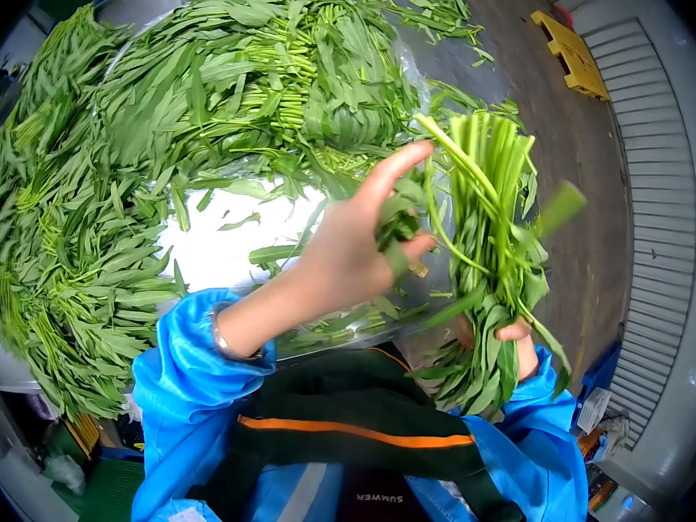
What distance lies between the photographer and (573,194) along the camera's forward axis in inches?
61.28

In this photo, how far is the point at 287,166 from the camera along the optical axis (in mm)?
385

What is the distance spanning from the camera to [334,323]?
0.49 metres

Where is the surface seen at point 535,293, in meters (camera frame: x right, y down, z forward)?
(0.188, 0.032, 0.220)

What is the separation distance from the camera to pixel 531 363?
286mm

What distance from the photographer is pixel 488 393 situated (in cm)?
24.5

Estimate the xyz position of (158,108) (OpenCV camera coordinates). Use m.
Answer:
(-0.289, -0.236, 0.281)

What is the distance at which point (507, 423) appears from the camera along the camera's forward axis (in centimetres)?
29.1

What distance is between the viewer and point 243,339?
20.0 centimetres

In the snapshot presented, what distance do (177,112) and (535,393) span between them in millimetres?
643

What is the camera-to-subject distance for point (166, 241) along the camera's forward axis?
412mm

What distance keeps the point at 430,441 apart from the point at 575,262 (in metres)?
2.36

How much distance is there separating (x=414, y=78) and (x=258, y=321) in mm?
538

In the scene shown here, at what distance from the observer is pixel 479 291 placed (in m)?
0.22

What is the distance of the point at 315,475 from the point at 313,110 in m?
0.44

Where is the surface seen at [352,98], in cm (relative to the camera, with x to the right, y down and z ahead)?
(0.6, -23.3, 33.3)
